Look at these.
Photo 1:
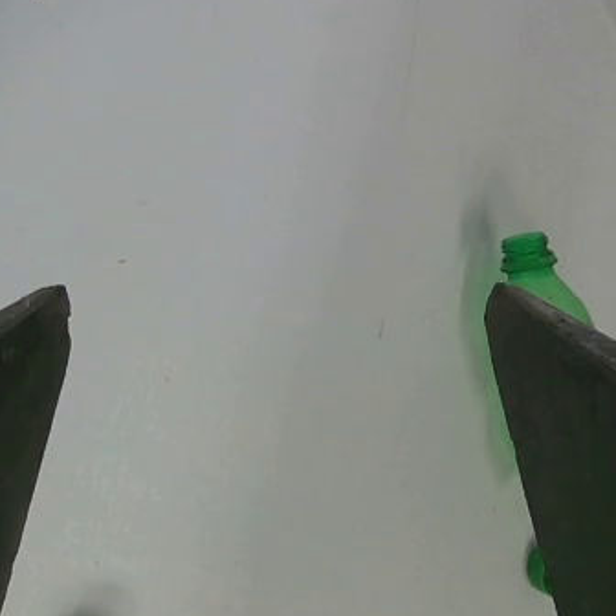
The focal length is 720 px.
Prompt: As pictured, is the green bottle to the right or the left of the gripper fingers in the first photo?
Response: right

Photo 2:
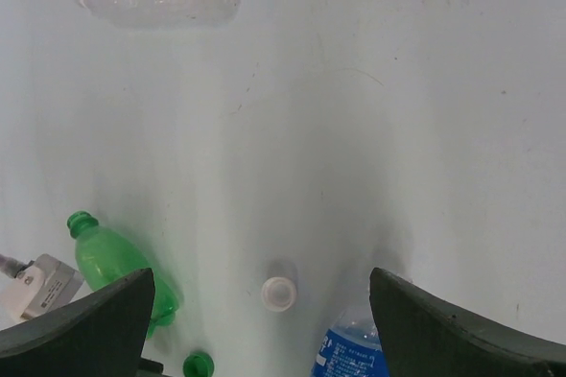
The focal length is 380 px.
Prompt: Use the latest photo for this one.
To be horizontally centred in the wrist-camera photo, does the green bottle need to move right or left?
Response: right

